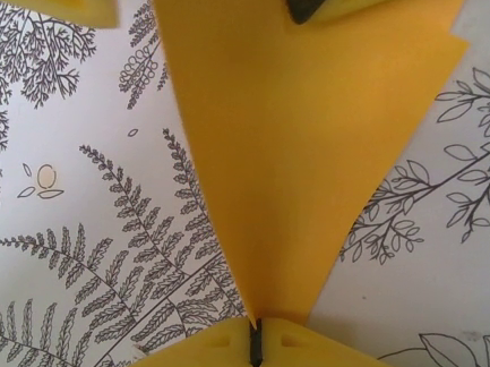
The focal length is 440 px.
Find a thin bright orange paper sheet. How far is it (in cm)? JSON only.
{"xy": [301, 114], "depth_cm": 9.2}
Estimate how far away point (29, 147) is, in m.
0.131
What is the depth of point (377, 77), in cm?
8.7
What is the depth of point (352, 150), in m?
0.089
